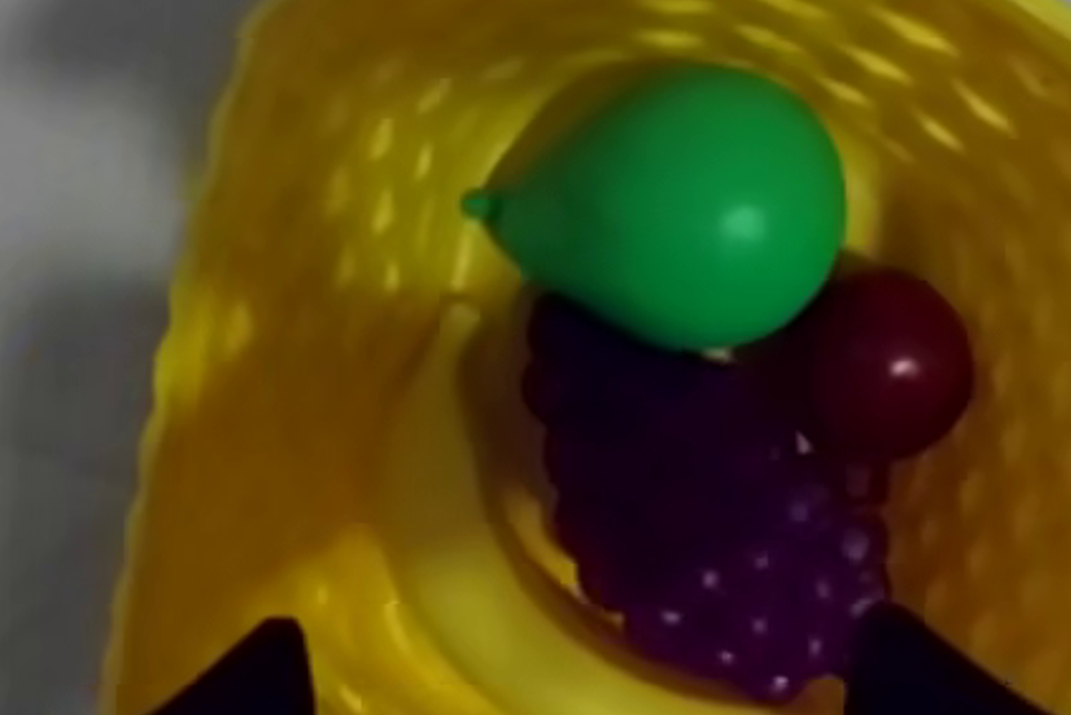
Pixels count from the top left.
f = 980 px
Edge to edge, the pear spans 7 centimetres.
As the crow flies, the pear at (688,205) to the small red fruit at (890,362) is 6 centimetres.
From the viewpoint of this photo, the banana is 24 centimetres away.
